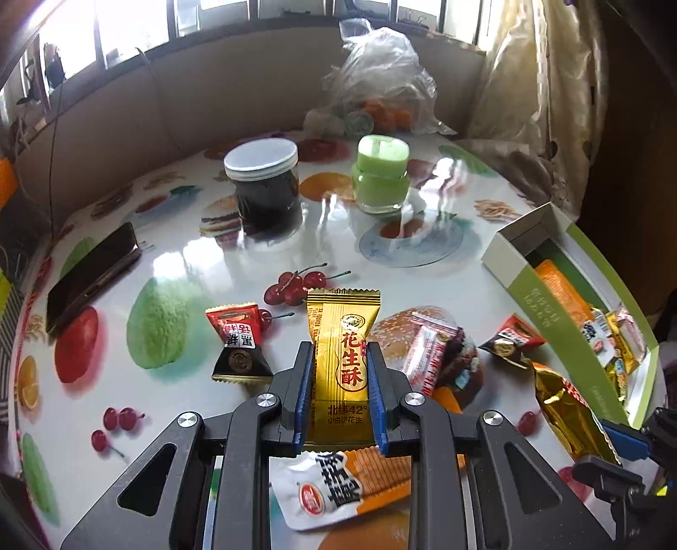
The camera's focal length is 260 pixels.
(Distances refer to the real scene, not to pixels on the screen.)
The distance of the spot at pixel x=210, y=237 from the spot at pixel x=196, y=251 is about 2.1 centimetres.
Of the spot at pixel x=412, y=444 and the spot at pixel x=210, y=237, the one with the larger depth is the spot at pixel x=210, y=237.
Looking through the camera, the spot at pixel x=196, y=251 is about 21.7 centimetres away.
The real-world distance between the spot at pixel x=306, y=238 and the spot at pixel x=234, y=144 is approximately 27.5 centimetres.
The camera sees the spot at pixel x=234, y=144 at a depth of 36.3 centimetres.
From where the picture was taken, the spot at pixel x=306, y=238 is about 22.7 centimetres away.
